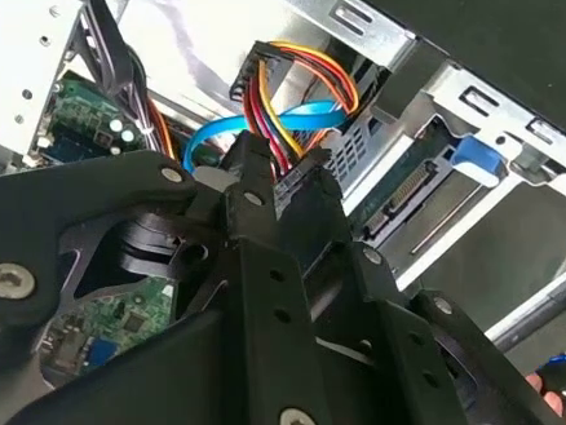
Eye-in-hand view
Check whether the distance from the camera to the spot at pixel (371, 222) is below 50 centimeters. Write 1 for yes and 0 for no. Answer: 1
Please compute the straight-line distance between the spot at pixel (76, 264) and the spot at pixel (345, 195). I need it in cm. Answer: 13.3 centimeters
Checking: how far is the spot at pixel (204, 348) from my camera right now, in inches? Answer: 3.0 inches
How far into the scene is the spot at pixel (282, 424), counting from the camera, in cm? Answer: 6.3 centimeters
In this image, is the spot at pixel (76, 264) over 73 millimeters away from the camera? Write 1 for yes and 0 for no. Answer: 1
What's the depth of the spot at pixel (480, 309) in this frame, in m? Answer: 0.251 meters
